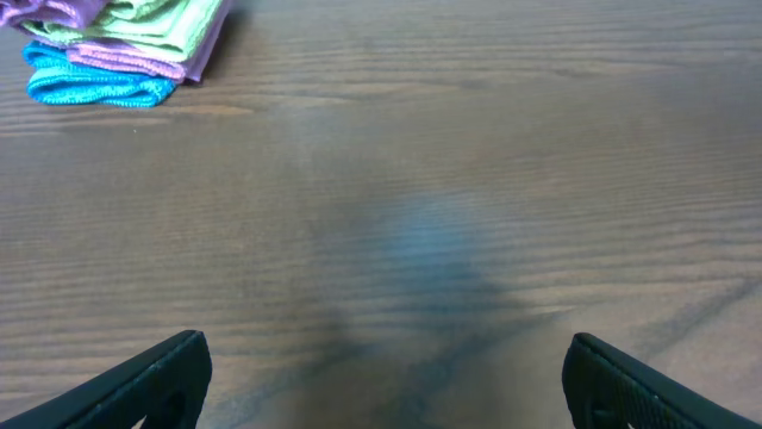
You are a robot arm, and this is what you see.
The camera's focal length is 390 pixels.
If the purple cloth at (x=110, y=54) were nudged toward the picture's centre line, which way would it travel, left or right? Right
Starting from the centre of the picture, which direction leads away from the green cloth at (x=168, y=33), left or right? Right
